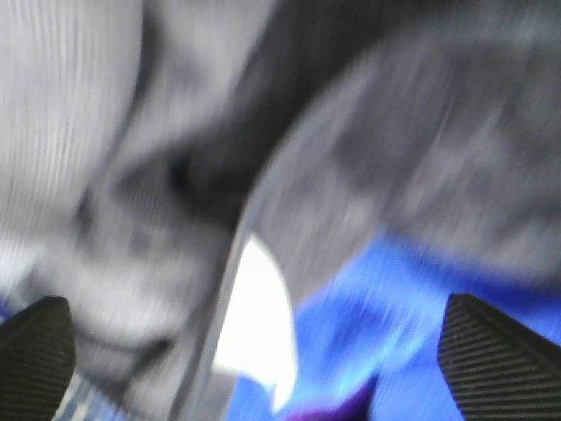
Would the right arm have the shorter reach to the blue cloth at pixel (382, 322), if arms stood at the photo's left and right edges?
yes

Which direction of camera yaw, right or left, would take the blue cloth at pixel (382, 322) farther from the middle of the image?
left

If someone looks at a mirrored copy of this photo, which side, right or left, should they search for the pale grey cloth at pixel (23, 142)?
right

